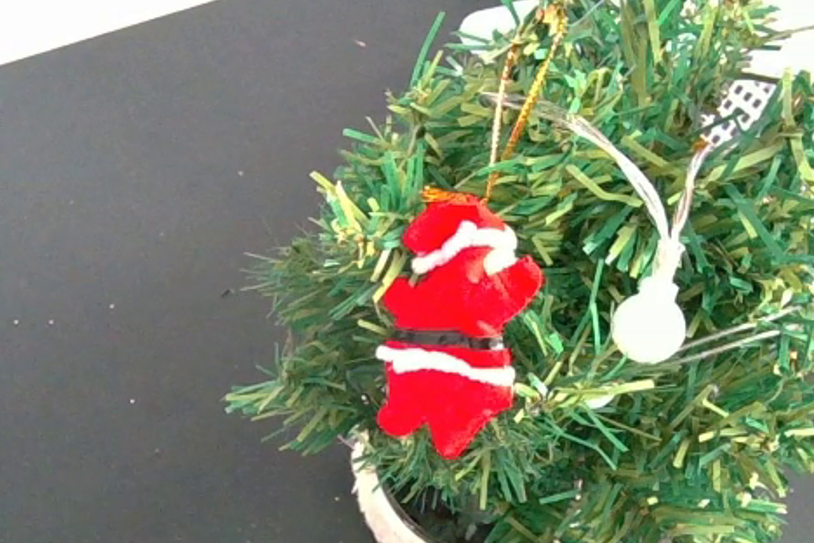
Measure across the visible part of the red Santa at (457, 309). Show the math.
Real size ≈ 5.1 cm
Edge pixels: (428, 426), (485, 204)
Size in the image = √((485 - 428)² + (426 - 204)²) = 229 px
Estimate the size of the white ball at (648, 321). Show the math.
Real size ≈ 1.8 cm
Edge pixels: (648, 277), (648, 362)
Size in the image = 362 - 277 = 85 px
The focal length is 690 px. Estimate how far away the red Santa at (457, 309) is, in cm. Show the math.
Depth = focal length · real size / size in the image = 690 · 5.1 / 229 = 15.4 cm
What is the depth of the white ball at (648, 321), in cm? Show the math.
Depth = focal length · real size / size in the image = 690 · 1.8 / 85 = 14.6 cm
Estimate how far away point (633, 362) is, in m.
0.149
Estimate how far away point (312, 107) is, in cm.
58.6
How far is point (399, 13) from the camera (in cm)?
70.3
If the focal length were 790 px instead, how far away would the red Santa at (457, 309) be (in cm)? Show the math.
Depth = focal length · real size / size in the image = 790 · 5.1 / 229 = 17.6 cm
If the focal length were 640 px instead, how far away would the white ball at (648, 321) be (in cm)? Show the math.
Depth = focal length · real size / size in the image = 640 · 1.8 / 85 = 13.6 cm
